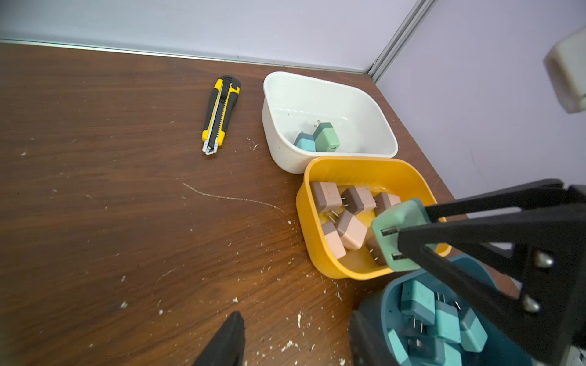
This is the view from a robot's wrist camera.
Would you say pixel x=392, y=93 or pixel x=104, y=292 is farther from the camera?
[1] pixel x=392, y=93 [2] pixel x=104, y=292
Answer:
1
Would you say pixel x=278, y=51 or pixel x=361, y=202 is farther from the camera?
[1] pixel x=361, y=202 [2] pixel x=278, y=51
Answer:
2
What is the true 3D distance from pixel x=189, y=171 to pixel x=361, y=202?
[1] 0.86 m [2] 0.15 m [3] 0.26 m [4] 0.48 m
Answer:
3
